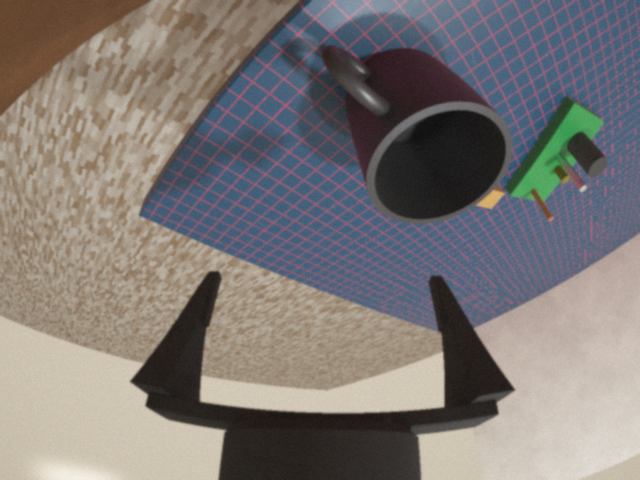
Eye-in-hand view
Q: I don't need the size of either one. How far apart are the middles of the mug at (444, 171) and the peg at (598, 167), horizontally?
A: 22.3 cm
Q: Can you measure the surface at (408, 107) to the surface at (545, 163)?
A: 24.8 cm
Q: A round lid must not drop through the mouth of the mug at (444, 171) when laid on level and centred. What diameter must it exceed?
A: 8.9 cm
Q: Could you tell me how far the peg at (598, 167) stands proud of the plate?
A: 4.3 cm
